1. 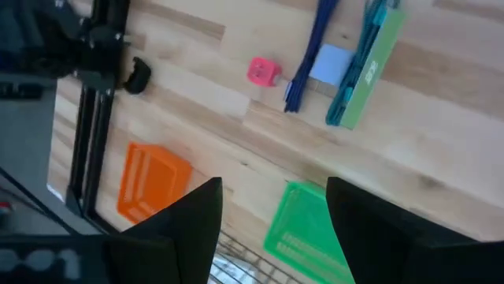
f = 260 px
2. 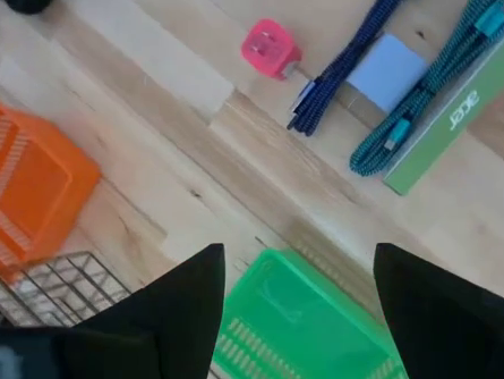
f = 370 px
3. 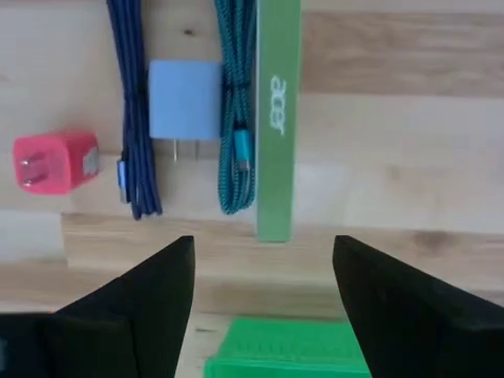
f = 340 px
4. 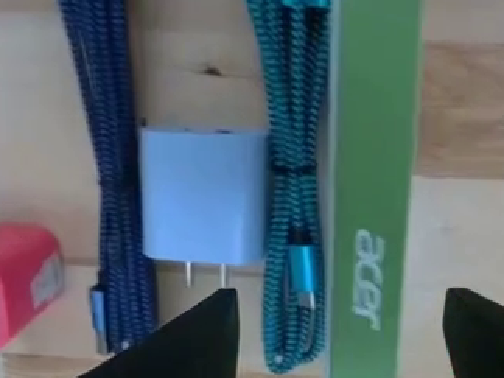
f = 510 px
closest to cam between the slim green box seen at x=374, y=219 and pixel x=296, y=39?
The slim green box seen at x=374, y=219.
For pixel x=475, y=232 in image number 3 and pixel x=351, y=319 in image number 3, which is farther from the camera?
Pixel x=475, y=232 in image number 3.
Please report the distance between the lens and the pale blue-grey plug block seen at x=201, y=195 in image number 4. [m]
About 0.166 meters.
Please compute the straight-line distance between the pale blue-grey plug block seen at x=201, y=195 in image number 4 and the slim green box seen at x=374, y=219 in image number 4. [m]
About 0.078 meters.
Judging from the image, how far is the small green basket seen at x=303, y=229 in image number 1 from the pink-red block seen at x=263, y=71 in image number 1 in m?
About 0.238 meters.
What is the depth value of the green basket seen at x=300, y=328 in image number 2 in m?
About 0.336 meters.
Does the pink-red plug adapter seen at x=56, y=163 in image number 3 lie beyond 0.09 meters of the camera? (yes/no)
Yes.
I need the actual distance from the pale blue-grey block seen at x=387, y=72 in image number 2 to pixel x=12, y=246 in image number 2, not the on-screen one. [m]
About 0.409 meters.
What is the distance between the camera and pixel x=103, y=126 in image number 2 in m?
About 0.381 meters.
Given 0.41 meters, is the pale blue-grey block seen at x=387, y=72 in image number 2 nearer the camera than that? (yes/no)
Yes.
